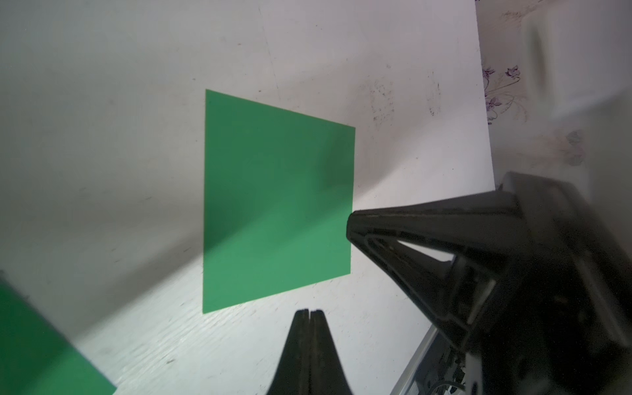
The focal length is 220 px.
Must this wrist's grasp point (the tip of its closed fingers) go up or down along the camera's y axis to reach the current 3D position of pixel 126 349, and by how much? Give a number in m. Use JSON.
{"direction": "down", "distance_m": 0.020}

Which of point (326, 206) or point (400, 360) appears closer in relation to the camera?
point (326, 206)

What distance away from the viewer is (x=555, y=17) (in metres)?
0.334

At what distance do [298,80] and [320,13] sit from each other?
0.053 metres

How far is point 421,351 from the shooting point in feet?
0.907

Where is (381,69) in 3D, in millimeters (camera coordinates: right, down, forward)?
(64, -109, 205)

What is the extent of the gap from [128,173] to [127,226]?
0.024m

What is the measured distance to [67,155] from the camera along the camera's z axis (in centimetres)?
9.3

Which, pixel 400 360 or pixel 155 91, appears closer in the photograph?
pixel 155 91

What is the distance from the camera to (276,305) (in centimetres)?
15.4

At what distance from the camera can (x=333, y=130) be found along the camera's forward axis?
17.5 cm

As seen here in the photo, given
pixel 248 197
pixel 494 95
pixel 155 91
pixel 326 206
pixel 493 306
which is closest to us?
pixel 493 306

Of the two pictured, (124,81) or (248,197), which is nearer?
(124,81)

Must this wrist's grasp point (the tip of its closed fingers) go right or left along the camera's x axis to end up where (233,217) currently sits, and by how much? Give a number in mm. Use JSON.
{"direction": "left", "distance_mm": 48}

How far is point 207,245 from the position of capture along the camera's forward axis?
0.126 m

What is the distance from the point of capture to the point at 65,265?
3.69 inches

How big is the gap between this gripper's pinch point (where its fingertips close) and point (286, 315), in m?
0.074

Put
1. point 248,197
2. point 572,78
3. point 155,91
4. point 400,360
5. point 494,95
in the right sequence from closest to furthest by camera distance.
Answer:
point 155,91 → point 248,197 → point 400,360 → point 572,78 → point 494,95

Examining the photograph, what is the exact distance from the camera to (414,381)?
270 millimetres

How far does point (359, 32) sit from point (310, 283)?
7.75 inches

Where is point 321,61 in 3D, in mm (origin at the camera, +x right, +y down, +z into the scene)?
(7, -93, 165)

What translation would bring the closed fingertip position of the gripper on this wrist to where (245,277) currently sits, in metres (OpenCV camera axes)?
(-0.042, -0.001, 0.045)

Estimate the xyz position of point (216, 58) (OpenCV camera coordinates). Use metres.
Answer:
(-0.053, -0.071, 0.124)

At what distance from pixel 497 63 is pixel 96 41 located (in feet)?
1.810

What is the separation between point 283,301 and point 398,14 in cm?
26.4

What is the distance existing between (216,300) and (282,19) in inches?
6.71

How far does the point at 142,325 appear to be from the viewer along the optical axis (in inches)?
4.35
